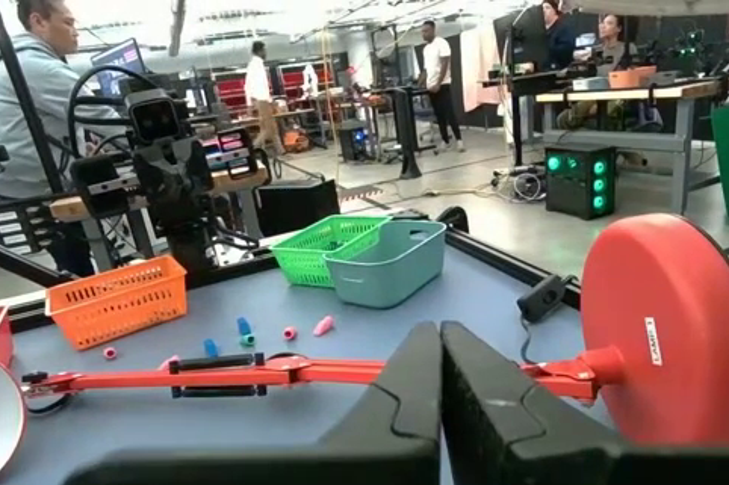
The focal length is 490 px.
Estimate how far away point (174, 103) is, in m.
0.54
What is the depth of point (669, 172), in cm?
372.1
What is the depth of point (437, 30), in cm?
514.6
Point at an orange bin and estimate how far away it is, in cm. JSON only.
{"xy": [109, 304], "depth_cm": 56.0}
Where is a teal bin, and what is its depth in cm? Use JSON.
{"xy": [378, 274], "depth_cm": 53.4}
